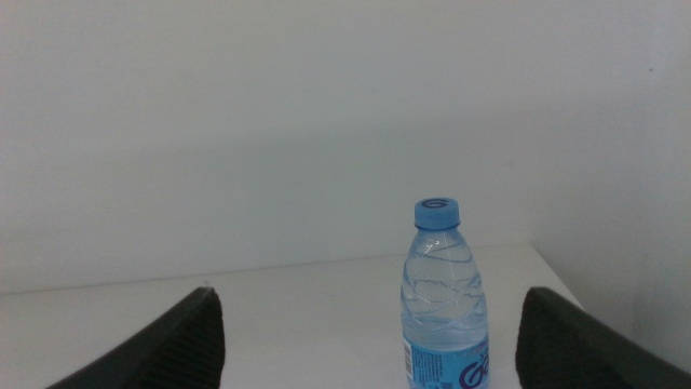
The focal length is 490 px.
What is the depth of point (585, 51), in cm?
57.5
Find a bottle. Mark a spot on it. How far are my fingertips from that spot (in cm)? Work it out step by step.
Where the fingertips would meet: pixel (368, 328), depth ≈ 11.9 cm
Bottle: pixel (443, 296), depth ≈ 35.0 cm
Forward = object depth - fingertip depth = 35.0 - 11.9 = 23.1 cm
Right of the fingertips ≈ 6.8 cm
Down from the fingertips ≈ 3.9 cm
Total distance = √(forward² + right² + down²) = √(23.1² + 6.8² + 3.9²) = 24.4 cm
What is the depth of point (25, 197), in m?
0.650
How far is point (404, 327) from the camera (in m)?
0.379
